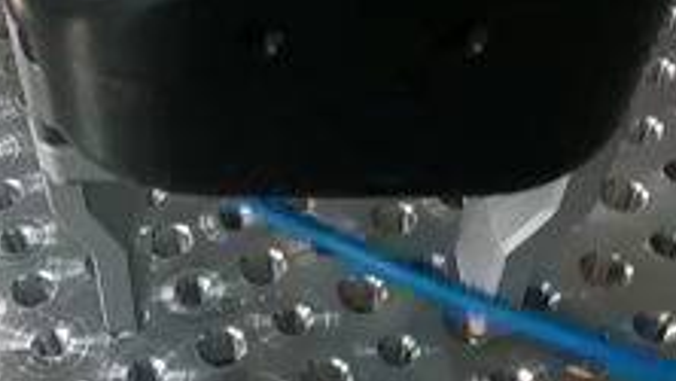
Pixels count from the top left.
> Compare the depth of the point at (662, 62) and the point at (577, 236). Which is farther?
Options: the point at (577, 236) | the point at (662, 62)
the point at (662, 62)
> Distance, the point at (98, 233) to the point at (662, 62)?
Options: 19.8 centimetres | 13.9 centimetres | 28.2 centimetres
13.9 centimetres
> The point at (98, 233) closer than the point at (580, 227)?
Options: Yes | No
Yes
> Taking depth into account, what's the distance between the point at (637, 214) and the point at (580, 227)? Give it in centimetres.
1.2 centimetres
